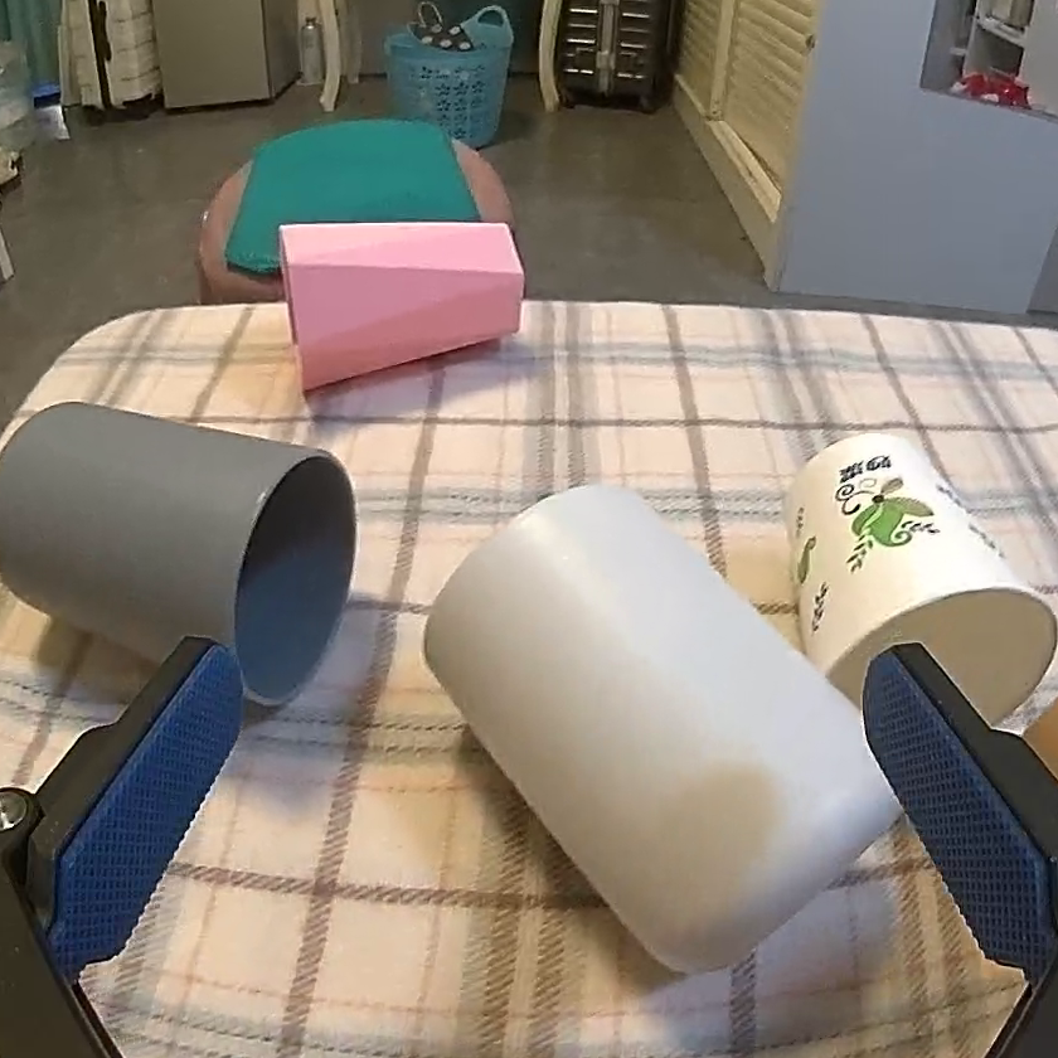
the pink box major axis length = 0.096 m
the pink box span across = 0.058 m
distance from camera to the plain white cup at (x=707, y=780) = 0.131 m
